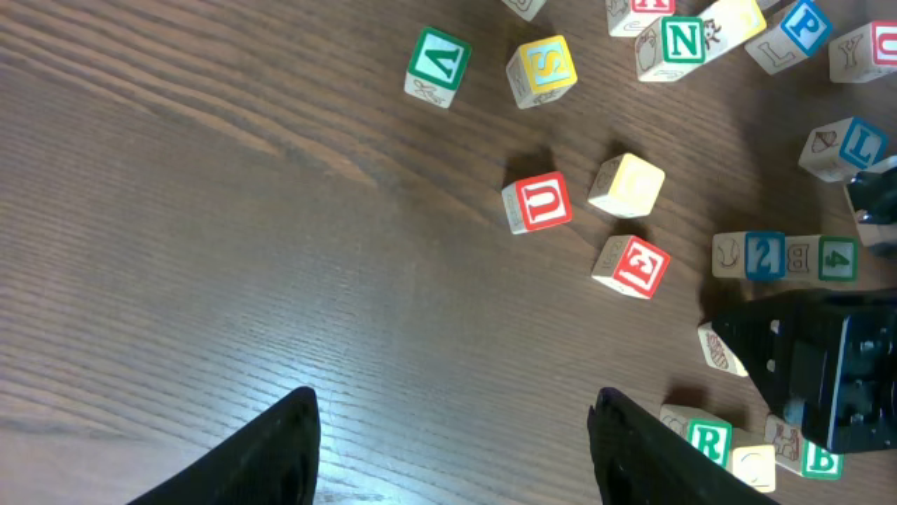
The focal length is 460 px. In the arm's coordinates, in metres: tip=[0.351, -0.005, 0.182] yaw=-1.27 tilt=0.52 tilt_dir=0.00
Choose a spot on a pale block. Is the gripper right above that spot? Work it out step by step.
Pale block: pixel (627, 185)
Spot straight below the gripper: (398, 320)
Error right in the image ≈ 0.134 m
Error up in the image ≈ 0.084 m
Image right, in the arm's axes = (cos(yaw), sin(yaw)) = (cos(-1.27), sin(-1.27)) = (0.296, -0.955)
Image up, in the arm's axes = (-sin(yaw), cos(yaw)) = (0.955, 0.296)
Move = error right * image right + error up * image up = 0.134 * (0.296, -0.955) + 0.084 * (0.955, 0.296) = (0.120, -0.103) m
Goal = tip + move = (0.351, -0.005) + (0.120, -0.103) = (0.471, -0.108) m
Length of the move = sqrt(0.120^2 + (-0.103)^2) = 0.158 m
Lined up (within 0.02 m)? 0.158 >= 0.02, so no
